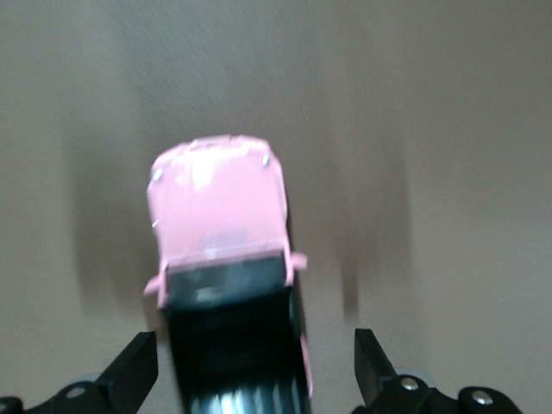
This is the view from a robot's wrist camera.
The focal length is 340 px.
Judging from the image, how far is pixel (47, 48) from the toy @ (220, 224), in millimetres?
about 102 millimetres
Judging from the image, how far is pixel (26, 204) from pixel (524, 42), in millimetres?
about 238 millimetres
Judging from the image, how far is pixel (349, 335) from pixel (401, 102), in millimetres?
about 114 millimetres
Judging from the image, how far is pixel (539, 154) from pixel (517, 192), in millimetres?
about 21 millimetres
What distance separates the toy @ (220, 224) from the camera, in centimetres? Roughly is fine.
about 13 centimetres
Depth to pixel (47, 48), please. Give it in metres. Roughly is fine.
about 0.14 metres
